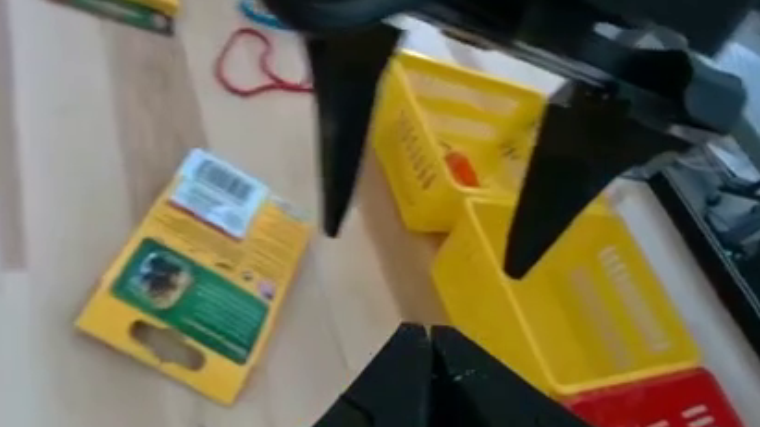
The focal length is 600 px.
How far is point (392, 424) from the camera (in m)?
0.068
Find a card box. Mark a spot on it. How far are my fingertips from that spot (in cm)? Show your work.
Where the fingertips would meet: pixel (429, 348), depth ≈ 10.9 cm
Card box: pixel (202, 274), depth ≈ 25.9 cm
Forward = object depth - fingertip depth = 25.9 - 10.9 = 15.0 cm
Right of the fingertips ≈ -8.3 cm
Down from the fingertips ≈ -0.6 cm
Distance = √(forward² + right² + down²) = √(15.0² + (-8.3)² + (-0.6)²) = 17.2 cm
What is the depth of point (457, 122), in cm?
44.2
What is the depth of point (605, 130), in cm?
21.4
